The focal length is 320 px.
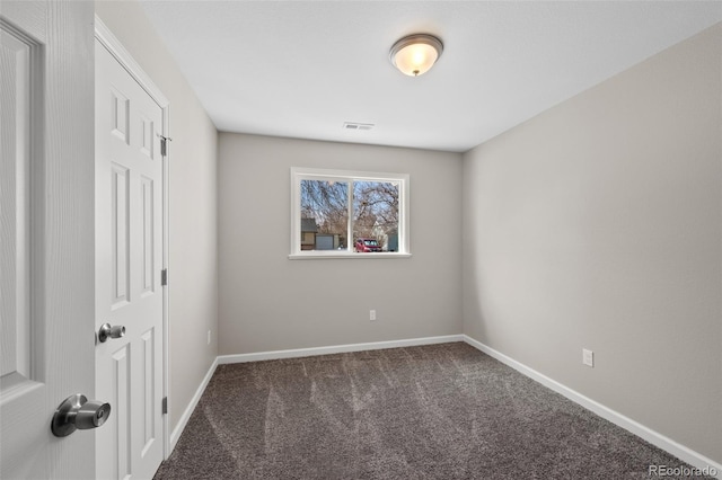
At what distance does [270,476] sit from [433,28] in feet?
8.47

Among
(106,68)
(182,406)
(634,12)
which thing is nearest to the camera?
(106,68)

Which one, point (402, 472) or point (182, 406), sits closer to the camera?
point (402, 472)

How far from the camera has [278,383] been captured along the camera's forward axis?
2846mm

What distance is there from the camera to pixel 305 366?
3.22 m

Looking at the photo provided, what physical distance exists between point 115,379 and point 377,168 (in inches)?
121

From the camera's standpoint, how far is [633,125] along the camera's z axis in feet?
6.99

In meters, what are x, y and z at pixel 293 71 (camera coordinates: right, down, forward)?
(-0.45, -1.14, 2.18)

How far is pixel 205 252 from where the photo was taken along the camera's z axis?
2.80 m

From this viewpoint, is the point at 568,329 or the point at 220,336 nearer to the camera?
the point at 568,329

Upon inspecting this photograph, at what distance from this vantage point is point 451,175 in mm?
4043

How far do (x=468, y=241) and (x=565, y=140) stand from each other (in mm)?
1589

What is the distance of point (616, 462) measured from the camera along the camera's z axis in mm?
1851

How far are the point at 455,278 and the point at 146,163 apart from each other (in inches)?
135

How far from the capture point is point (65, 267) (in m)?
0.59

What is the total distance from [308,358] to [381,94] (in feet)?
8.77

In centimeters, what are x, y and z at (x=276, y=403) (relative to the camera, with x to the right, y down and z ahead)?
(-65, 127, 250)

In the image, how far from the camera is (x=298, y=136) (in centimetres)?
347

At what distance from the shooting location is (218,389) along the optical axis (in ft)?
8.95

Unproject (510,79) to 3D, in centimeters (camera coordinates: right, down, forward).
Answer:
(106, -114, 229)

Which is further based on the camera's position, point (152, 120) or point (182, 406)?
point (182, 406)

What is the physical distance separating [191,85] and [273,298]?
2090 mm

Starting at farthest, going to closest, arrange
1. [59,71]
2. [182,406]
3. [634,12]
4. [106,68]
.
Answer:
[182,406]
[634,12]
[106,68]
[59,71]
